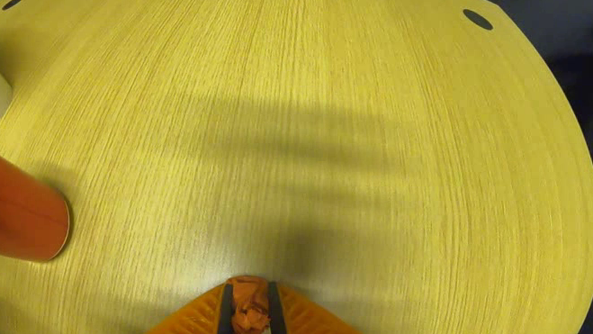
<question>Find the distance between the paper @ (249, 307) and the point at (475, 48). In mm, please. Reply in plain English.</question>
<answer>Roughly 397 mm.</answer>
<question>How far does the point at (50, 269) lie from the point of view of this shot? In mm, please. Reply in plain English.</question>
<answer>Estimated at 132 mm.</answer>
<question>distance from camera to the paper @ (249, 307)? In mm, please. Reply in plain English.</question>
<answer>Looks like 115 mm.</answer>
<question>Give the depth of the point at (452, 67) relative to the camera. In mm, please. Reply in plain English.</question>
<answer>Close to 265 mm.</answer>
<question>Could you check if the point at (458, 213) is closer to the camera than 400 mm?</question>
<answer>Yes</answer>
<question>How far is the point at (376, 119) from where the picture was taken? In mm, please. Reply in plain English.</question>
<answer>About 218 mm from the camera.</answer>
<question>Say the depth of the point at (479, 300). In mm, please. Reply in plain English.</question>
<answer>The camera is 165 mm from the point at (479, 300).</answer>
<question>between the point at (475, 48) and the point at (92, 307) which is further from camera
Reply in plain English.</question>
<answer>The point at (475, 48) is further away.</answer>
